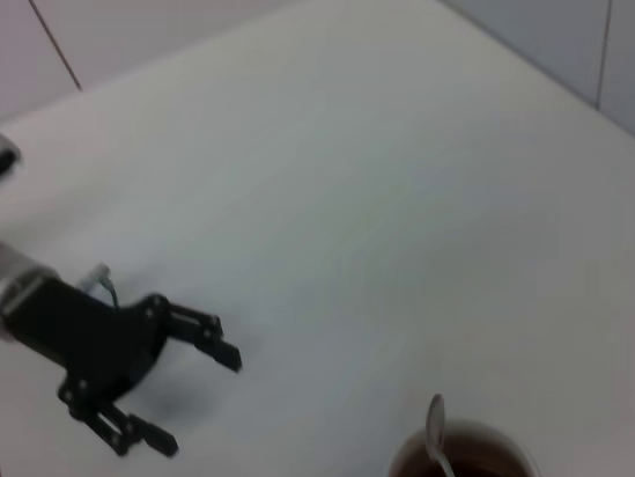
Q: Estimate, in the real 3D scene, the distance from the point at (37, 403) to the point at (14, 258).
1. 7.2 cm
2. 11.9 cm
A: 2
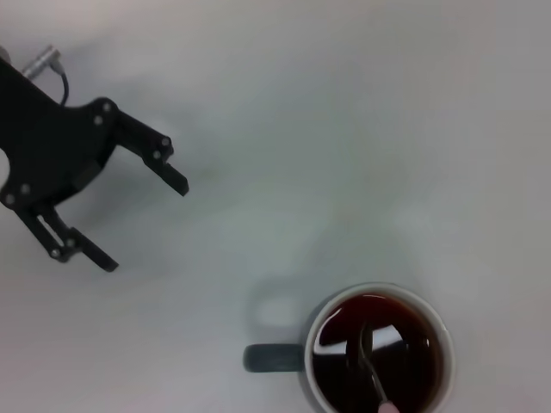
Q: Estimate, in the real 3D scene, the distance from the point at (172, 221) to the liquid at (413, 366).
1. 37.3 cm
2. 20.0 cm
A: 2
